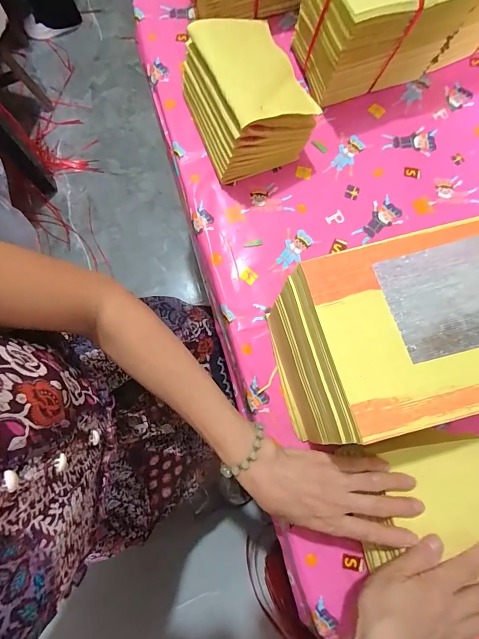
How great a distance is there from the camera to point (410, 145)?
0.504m

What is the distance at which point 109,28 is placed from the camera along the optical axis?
1.343 meters

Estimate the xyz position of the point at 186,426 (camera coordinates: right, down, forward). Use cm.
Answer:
(-8.7, 16.7, 53.4)

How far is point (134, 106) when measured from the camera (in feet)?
4.345

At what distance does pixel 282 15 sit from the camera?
1.697ft

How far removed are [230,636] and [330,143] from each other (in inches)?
29.13

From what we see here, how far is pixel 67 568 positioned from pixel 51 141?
1.523 m

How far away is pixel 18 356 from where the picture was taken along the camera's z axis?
229 millimetres

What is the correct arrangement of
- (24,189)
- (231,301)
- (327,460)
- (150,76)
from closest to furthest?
1. (327,460)
2. (231,301)
3. (150,76)
4. (24,189)

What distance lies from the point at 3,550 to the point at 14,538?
0.034ft

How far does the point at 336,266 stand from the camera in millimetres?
311

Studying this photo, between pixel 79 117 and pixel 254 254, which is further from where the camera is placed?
pixel 79 117

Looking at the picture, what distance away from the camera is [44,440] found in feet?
0.734

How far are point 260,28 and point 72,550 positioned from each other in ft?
1.928

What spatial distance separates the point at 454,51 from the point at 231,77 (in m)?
0.345

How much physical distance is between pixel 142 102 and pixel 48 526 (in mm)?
1508

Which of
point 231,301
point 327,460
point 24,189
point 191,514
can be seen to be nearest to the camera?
point 327,460

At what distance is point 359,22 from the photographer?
386 mm

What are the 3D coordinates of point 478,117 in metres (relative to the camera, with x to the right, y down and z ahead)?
(0.342, -0.293, 0.519)

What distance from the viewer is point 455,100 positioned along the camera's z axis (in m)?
0.522

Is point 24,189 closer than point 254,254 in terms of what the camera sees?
No

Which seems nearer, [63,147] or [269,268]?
[269,268]

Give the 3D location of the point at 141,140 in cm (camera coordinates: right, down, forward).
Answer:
(-39.1, -69.8, 128.9)
